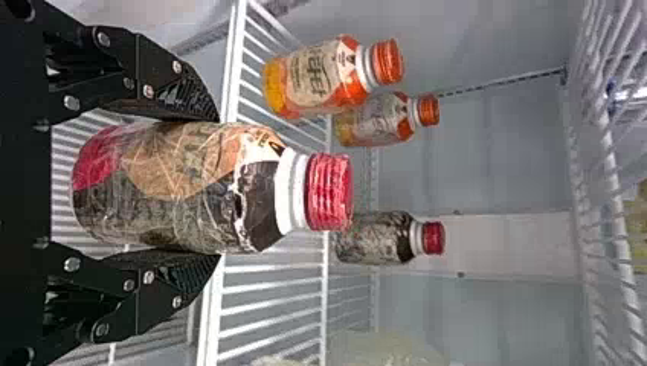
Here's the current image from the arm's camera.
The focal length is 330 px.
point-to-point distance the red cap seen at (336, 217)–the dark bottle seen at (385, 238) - 255 mm.
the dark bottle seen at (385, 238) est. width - 57 mm.
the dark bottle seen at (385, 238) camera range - 372 mm.
